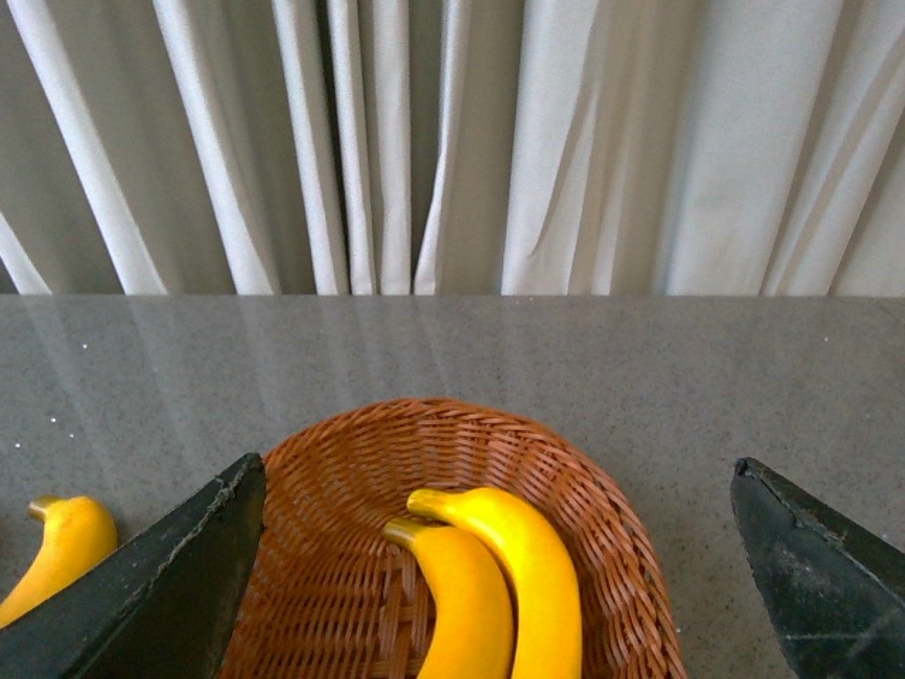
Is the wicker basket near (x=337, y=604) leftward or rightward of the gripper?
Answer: Left
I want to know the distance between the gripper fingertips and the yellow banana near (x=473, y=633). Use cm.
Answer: 19.3 centimetres
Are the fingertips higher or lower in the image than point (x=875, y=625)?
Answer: Higher
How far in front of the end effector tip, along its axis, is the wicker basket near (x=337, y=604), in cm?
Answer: 12.5 centimetres
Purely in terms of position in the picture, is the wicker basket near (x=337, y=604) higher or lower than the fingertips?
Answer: Lower
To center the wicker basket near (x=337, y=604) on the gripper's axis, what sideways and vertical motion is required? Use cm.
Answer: Left: 7.4 centimetres and down: 21.6 centimetres
